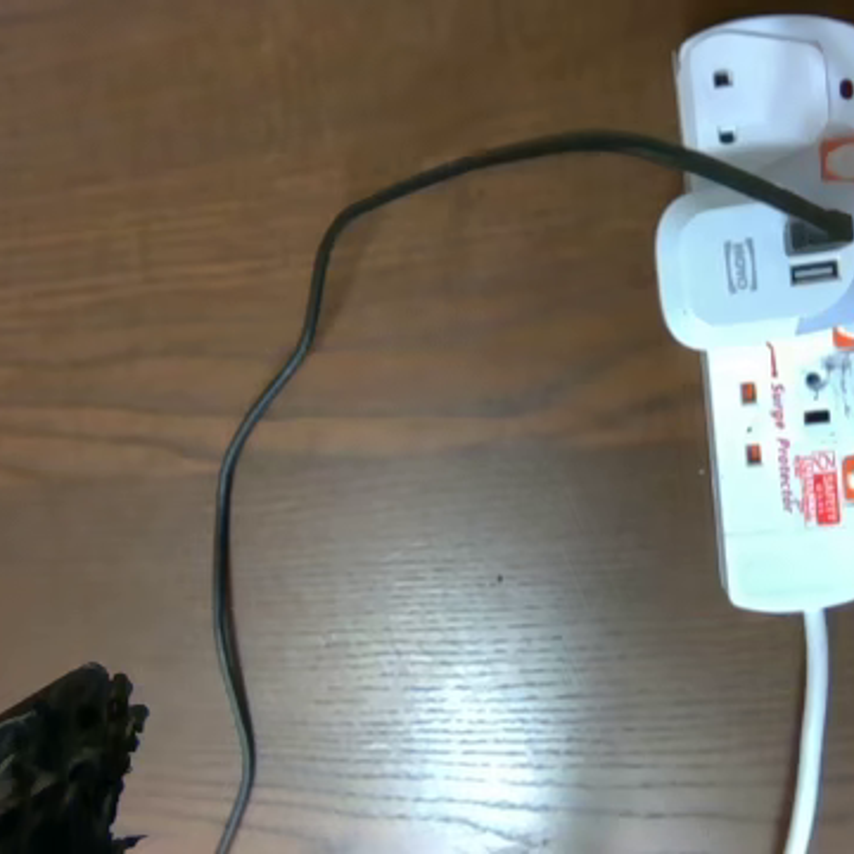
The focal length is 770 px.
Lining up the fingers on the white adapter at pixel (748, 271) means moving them 8.1 cm to the right and 1.6 cm up.
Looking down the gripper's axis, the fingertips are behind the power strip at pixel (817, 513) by 16.3 cm.
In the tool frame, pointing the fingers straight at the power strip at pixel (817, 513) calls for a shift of 11.9 cm to the right and 7.1 cm down.
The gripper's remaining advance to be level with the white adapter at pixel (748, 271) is 16.0 cm.
